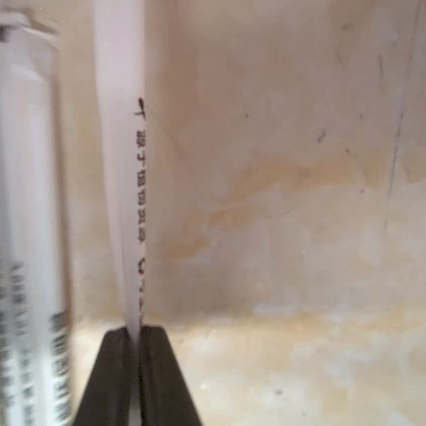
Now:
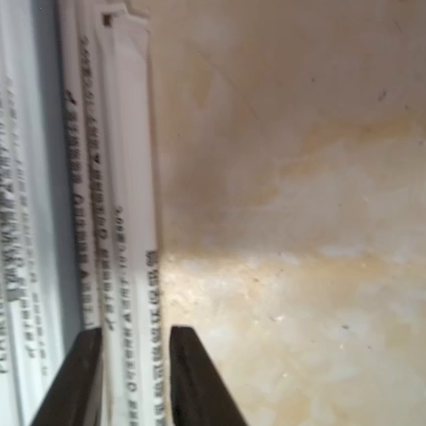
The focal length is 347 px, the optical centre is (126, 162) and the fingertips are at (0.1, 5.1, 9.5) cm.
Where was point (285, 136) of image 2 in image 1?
[214, 179]
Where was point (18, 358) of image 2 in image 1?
out of view
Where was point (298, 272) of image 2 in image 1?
[228, 333]
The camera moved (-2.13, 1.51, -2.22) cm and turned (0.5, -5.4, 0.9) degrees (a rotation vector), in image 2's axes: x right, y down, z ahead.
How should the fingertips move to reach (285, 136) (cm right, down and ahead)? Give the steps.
Same point in image 1: (214, 179)
Lens distortion: small
With the camera's turn undone = (214, 179) rotated by (-0.5, 5.4, -0.9) degrees = (250, 181)
Disparity in y = 181 − 136 = 45 px
Pixels from centre = 181 − 162 = 19 px
Depth = (focal length × move down − pixels from centre × move ahead) / disparity = (347 × 1.51 − 19 × (-2.22)) / 45 = (523.97 − (-42.18)) / 45 = 566.15 / 45 = 12.6 cm
Right of the camera = (x − centre x) × depth / focal length = (285 − 126) × 12.6 / 347 = 5.8 cm
Down from the camera = (y − centre y) × depth / focal length = (136 − 162) × 12.6 / 347 = -0.9 cm
Offset = (right, down, depth) − fingertips = (5.8, -0.9, 12.6) − (0.1, 5.1, 9.5) = (5.7, -6.0, 3.1) cm
Between the fingers? no
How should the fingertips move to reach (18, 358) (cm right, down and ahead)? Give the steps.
Same point in image 1: out of view, so can't triangulate
Depth by eye ≈ 14.6 cm
Right of the camera ≈ -4.5 cm
Down from the camera ≈ 7.7 cm
Offset = (right, down, depth) − fingertips = (-4.5, 7.7, 14.6) − (0.1, 5.1, 9.5) = (-4.6, 2.6, 5.1) cm
Between the fingers? no
